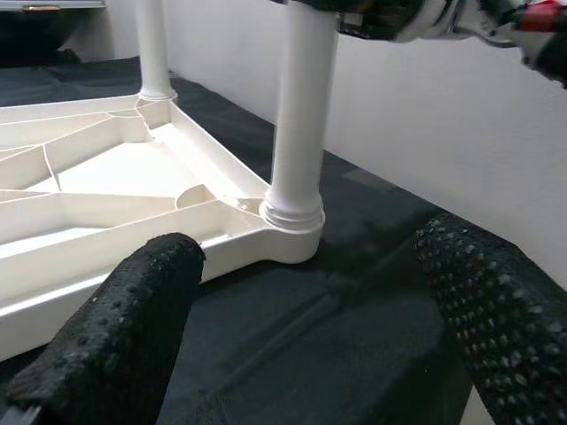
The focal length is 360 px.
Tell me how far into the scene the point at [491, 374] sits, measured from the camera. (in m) 0.069 meters
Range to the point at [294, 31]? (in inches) 10.7 inches
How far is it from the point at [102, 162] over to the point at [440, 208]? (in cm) 45.5 centimeters
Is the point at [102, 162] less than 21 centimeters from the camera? No
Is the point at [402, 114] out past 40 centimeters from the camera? Yes
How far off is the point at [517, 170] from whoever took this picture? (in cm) 44.0 centimeters
